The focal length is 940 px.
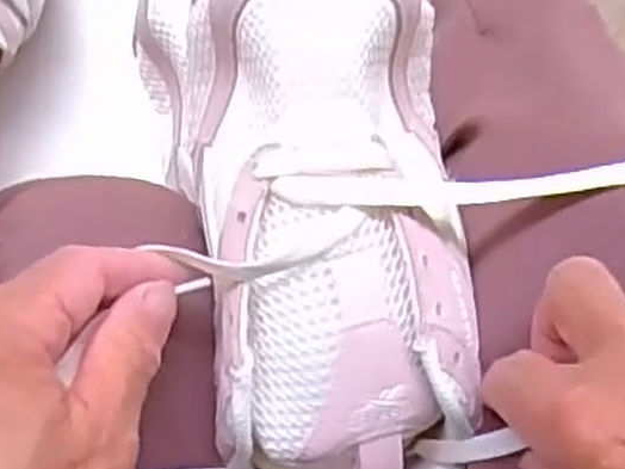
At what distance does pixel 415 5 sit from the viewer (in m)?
0.304

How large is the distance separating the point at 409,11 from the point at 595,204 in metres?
0.090

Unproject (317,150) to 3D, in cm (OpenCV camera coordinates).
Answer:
(0.2, -2.6, 29.1)

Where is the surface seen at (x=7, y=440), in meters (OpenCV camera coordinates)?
(-0.071, 0.048, 0.219)

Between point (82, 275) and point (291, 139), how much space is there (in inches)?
3.02

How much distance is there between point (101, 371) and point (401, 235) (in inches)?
4.01

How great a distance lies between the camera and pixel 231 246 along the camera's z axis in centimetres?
29.3

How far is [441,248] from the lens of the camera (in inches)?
12.30

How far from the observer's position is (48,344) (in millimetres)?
243

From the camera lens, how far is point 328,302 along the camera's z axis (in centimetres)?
29.1

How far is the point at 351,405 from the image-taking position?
29.6cm

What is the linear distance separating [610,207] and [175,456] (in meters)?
0.164

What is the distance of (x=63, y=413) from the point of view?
0.230m

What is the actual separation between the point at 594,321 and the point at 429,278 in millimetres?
61

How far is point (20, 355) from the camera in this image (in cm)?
23.0

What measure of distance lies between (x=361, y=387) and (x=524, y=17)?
0.731 ft

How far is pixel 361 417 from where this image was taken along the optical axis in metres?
0.298

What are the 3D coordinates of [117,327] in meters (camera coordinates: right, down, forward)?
(-0.054, 0.026, 0.263)
